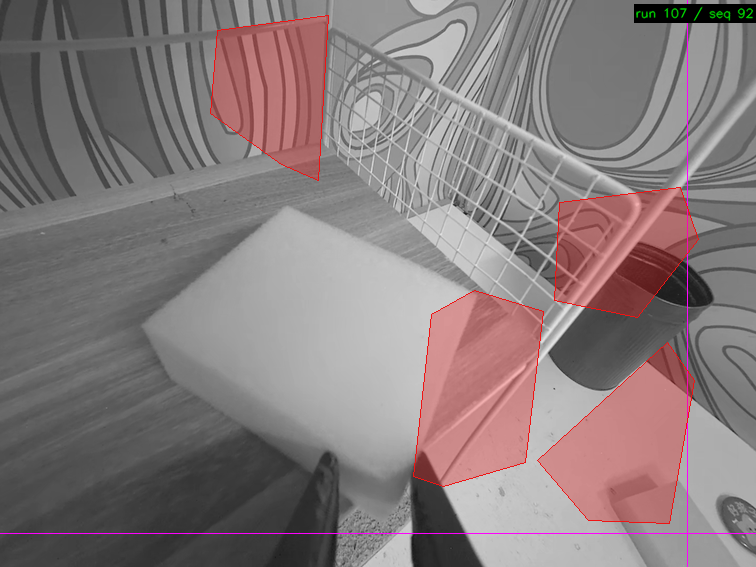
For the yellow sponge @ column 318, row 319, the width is 0.086 metres.
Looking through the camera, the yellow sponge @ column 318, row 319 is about 0.113 metres away.
